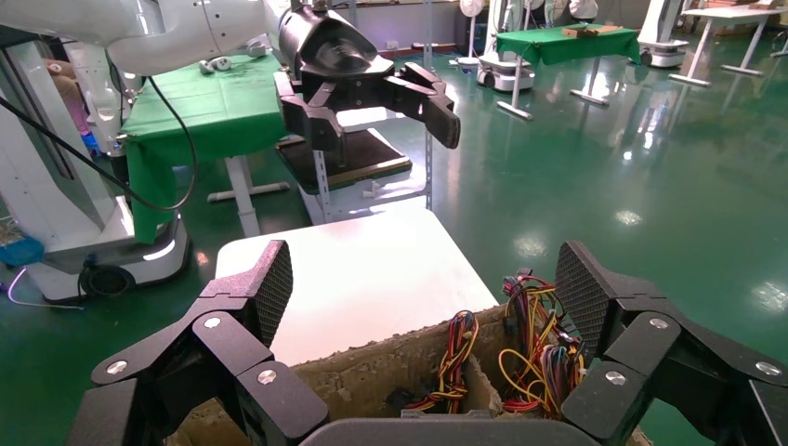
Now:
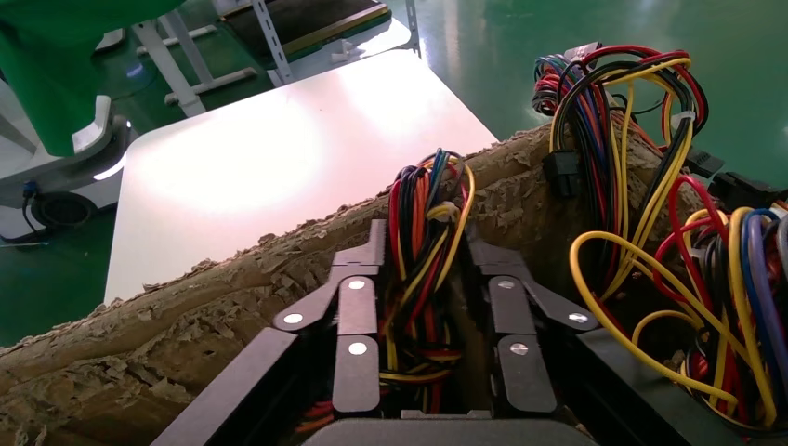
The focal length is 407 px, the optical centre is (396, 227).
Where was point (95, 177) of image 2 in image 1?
[144, 257]
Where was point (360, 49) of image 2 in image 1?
[384, 189]
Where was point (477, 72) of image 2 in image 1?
[473, 215]
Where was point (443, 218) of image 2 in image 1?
[467, 337]
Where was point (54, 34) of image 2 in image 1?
[171, 157]
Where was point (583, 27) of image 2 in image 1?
[565, 189]
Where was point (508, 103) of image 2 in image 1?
[497, 245]
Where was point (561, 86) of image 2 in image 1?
[511, 290]
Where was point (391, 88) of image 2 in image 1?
[415, 236]
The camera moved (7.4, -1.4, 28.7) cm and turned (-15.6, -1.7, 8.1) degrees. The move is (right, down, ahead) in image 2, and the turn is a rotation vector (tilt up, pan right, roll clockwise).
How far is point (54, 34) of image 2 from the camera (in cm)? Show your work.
In image 1: (171, 157)
Lens distortion: small
Corrected for the turn = (171, 157) rotated by (15.6, 1.7, -8.1) degrees = (154, 72)
Parallax in x = 154 - 54 = 100 px
Pixels from centre = 154 - 396 = -242 px
Depth = (focal length * move right - pixels from centre * move ahead) / parallax = (407 * 7.4 - (-242) * 28.7) / 100 = (3011.8 - (-6945.4)) / 100 = 9957.2 / 100 = 99.6 cm
